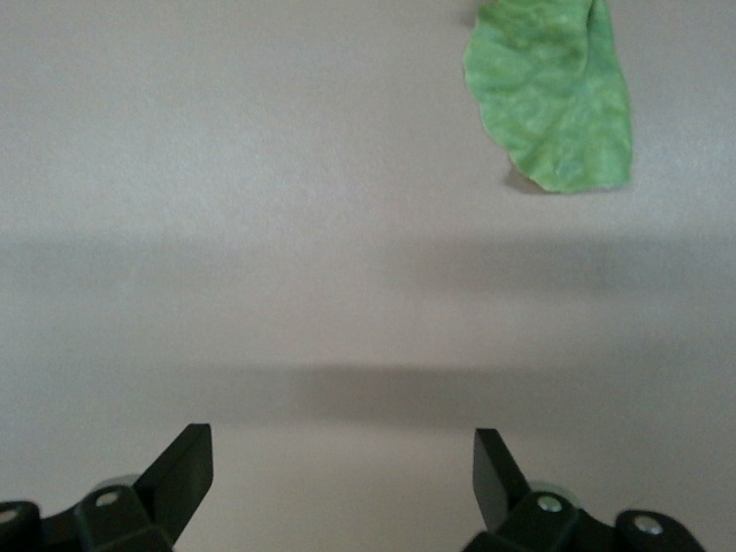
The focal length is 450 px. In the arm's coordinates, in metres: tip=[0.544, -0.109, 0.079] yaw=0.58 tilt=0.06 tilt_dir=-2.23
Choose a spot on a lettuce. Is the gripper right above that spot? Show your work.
Lettuce: pixel (553, 96)
Where the gripper would land: (362, 375)
Offset right in the picture ≈ 0.098 m
Offset up in the picture ≈ 0.145 m
Picture right, in the arm's axes = (cos(yaw), sin(yaw)) = (cos(0.58), sin(0.58)) = (0.836, 0.548)
Picture up, in the arm's axes = (-sin(yaw), cos(yaw)) = (-0.548, 0.836)
Move = offset right × picture right + offset up × picture up = 0.098 × (0.836, 0.548) + 0.145 × (-0.548, 0.836) = (0.002, 0.175) m
Target = tip + move = (0.544, -0.109) + (0.002, 0.175) = (0.546, 0.066) m
Length of the move = √(0.002² + 0.175²) = 0.175 m
Lined up (within 0.02 m)? 0.175 ≥ 0.02, so no
